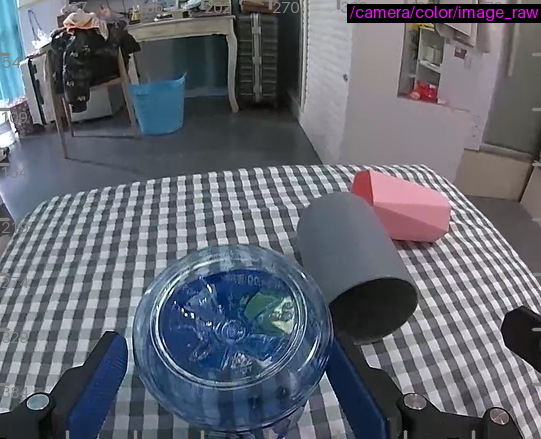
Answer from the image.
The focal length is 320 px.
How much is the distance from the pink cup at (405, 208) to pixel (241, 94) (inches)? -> 83.7 inches.
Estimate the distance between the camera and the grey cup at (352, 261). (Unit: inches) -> 7.5 inches.
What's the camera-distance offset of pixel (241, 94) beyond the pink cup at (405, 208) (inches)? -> 75.1 inches.
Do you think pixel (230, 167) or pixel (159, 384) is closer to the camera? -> Pixel (159, 384).
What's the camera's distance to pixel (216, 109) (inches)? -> 88.3 inches.
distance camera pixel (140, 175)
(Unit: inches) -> 57.5 inches.
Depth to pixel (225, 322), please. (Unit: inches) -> 3.9 inches.
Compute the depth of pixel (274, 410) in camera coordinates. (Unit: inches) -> 3.4 inches.
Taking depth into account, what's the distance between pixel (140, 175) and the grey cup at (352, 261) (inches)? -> 57.3 inches.
